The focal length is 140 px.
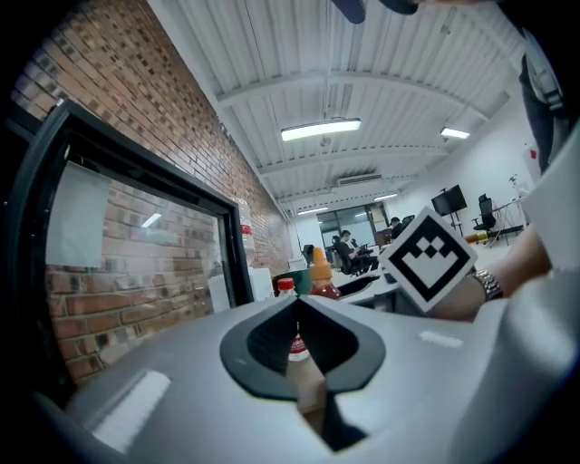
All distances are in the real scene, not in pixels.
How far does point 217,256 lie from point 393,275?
0.30 m

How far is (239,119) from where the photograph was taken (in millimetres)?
1624

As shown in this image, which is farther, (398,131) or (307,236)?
(307,236)

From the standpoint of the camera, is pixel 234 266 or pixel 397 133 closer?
pixel 234 266

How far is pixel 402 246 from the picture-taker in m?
0.09

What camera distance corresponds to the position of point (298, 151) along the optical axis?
103.05 inches

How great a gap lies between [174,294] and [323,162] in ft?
10.52

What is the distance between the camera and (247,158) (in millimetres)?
2005

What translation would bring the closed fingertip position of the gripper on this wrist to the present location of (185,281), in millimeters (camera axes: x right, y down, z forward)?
(-186, 33, 75)

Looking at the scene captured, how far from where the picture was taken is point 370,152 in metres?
2.73

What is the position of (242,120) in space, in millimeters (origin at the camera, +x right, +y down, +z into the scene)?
(-752, -1611, 1665)

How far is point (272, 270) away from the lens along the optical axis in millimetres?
2153

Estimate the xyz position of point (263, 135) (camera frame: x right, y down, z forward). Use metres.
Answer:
(-0.502, -1.584, 2.033)

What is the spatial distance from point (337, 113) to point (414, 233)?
8.564ft

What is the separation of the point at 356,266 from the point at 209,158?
113.51 inches

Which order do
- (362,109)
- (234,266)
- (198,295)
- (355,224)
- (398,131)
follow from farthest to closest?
(355,224) > (398,131) > (362,109) > (234,266) > (198,295)

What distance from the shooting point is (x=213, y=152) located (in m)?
1.04

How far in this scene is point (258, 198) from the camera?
7.509 feet

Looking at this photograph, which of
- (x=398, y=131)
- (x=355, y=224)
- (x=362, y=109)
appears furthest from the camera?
(x=355, y=224)

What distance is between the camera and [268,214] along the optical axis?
2.77m

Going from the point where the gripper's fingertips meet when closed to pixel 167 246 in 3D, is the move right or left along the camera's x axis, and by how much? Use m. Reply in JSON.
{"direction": "left", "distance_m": 0.201}

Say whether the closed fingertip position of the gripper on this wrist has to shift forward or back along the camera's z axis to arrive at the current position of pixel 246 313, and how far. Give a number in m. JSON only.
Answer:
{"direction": "back", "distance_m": 0.035}

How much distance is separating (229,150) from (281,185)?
90.83 inches

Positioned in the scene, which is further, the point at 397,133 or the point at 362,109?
the point at 397,133

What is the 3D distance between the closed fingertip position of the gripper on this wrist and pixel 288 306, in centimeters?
2.1

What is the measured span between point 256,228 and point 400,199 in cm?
491.8

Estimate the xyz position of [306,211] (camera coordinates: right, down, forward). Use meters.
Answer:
(0.440, -0.561, 4.348)
